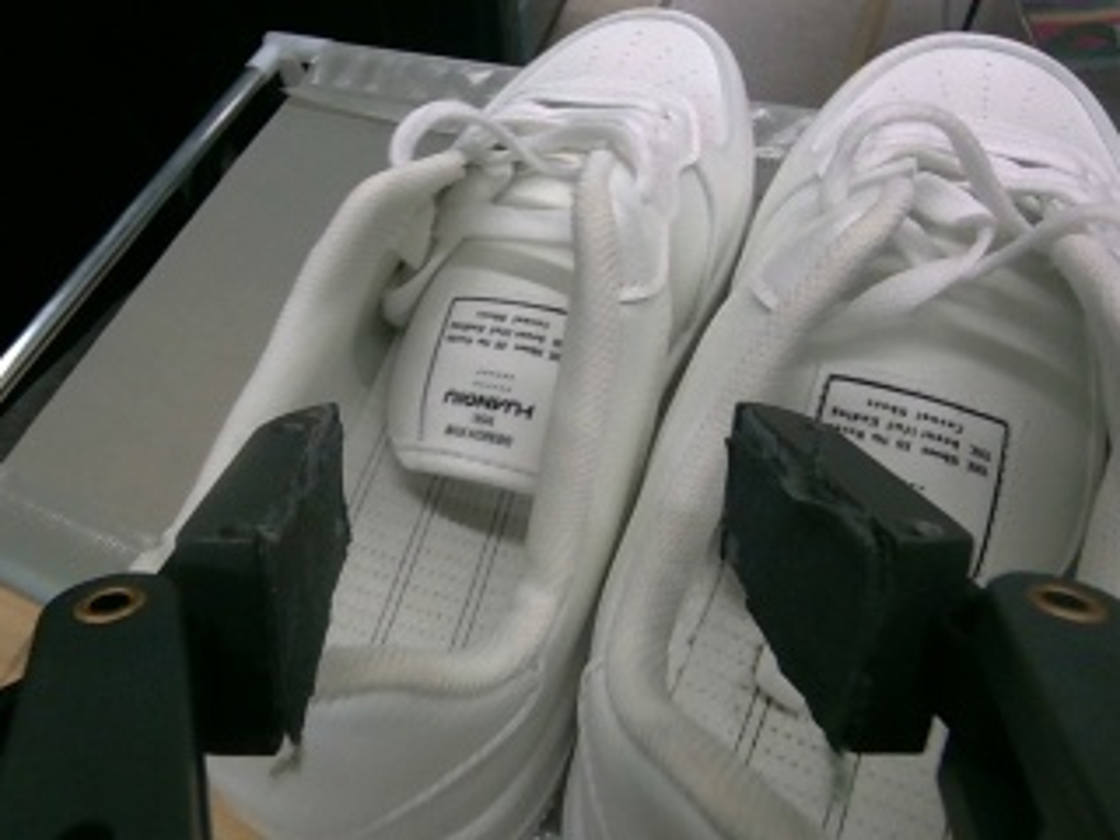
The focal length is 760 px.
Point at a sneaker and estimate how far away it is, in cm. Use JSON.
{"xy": [516, 278], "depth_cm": 18.8}
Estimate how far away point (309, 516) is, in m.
0.08
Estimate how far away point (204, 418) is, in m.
0.27
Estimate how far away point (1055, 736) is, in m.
0.05
